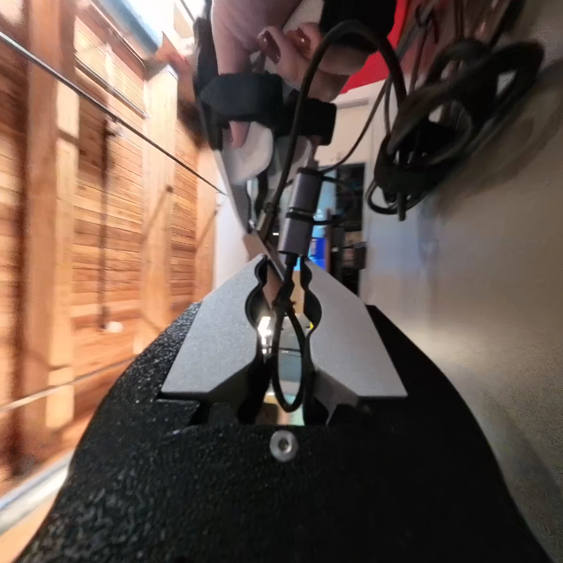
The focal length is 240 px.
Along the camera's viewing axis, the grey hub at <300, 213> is 4.8 in out.
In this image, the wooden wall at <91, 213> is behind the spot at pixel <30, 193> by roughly 22.0 in.
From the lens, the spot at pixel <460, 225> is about 4.1 in away.
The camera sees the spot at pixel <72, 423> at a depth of 98.5 in.
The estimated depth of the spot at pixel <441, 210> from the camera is 5.0 in.
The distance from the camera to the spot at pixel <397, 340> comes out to 3.1 in.
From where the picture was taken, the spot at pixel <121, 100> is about 114.1 in away.
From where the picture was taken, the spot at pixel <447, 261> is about 4.6 in away.
